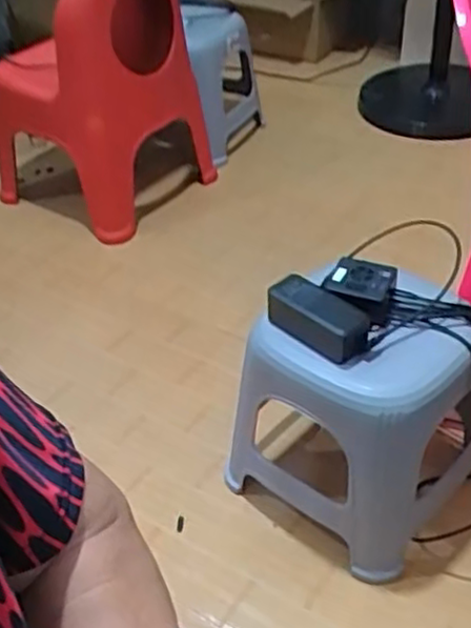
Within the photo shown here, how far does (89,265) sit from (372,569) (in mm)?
953

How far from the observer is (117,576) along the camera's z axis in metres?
0.344

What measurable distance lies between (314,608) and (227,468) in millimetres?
260

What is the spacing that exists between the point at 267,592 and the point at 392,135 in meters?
1.459

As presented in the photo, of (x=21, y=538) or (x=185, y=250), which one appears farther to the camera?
(x=185, y=250)

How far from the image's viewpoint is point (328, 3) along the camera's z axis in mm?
2370

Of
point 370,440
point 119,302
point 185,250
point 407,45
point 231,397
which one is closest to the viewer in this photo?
point 370,440

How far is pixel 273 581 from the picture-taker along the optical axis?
1010 mm

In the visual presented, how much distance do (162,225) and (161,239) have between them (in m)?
0.045

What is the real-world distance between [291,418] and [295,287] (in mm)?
349

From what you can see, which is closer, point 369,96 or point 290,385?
point 290,385

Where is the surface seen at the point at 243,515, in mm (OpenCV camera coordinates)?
(12, 304, 1108)

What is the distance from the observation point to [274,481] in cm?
105.1

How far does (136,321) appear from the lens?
1496 mm

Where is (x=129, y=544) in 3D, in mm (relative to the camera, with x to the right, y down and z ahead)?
(-53, 115, 366)

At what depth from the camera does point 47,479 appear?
327 mm

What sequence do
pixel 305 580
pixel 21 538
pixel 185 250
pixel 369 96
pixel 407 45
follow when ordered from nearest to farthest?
1. pixel 21 538
2. pixel 305 580
3. pixel 185 250
4. pixel 369 96
5. pixel 407 45

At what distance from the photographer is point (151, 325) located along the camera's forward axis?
4.874 feet

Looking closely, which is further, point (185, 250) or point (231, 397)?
point (185, 250)

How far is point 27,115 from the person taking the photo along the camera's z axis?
5.500 feet

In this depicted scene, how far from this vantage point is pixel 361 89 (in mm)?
2279

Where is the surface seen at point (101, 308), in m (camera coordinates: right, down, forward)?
(-0.274, -0.010, 1.528)

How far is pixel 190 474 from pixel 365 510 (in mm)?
319
